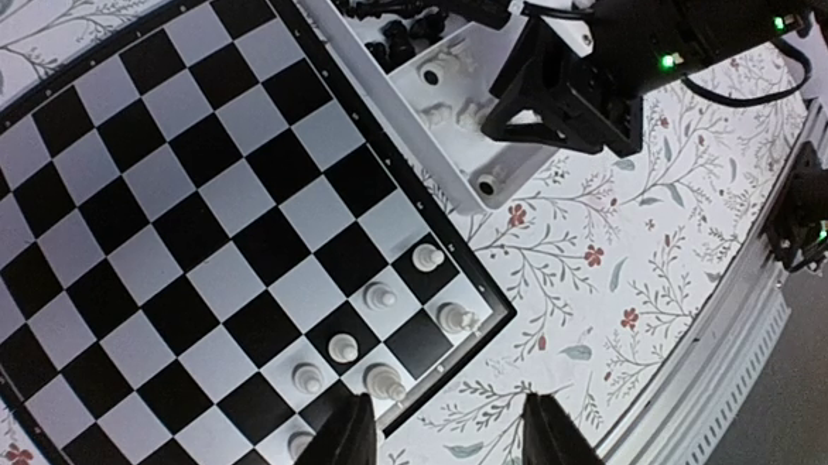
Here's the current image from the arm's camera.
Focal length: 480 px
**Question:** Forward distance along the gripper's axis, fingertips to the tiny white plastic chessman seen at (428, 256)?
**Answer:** roughly 0.161 meters

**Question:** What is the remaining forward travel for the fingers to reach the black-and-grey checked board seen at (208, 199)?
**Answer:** roughly 0.142 meters

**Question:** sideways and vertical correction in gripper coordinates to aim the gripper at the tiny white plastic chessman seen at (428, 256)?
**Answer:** left 0.012 meters, down 0.073 meters

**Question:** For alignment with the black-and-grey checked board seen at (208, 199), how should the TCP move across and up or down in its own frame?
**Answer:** left 0.129 meters, down 0.027 meters

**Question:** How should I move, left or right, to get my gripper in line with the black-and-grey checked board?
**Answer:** left

